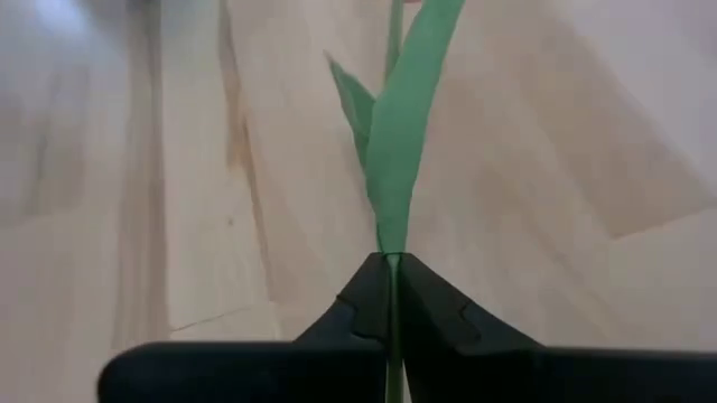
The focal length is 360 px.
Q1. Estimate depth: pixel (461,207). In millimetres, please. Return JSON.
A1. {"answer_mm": 161}

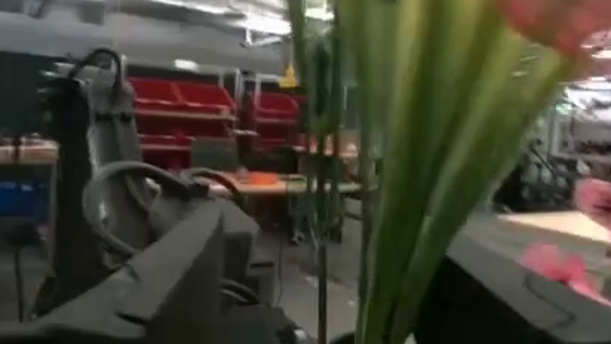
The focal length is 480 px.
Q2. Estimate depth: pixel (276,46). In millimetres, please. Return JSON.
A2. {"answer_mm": 4946}

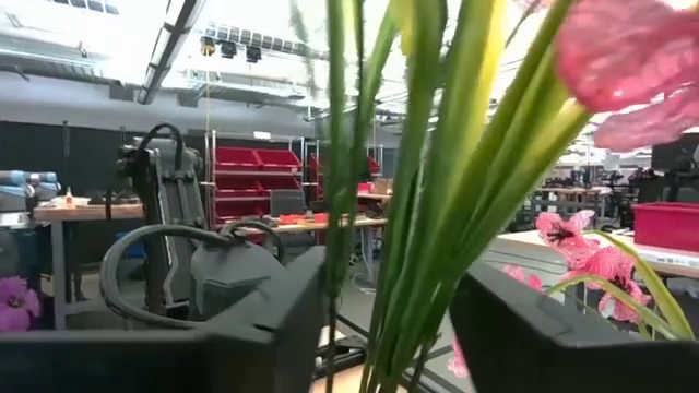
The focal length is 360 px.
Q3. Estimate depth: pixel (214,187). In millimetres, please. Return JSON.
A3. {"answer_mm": 3698}

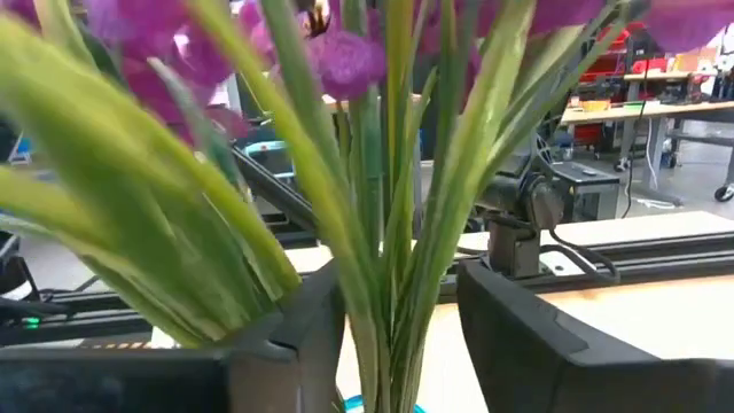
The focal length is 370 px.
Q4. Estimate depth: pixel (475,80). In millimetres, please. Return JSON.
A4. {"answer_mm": 80}

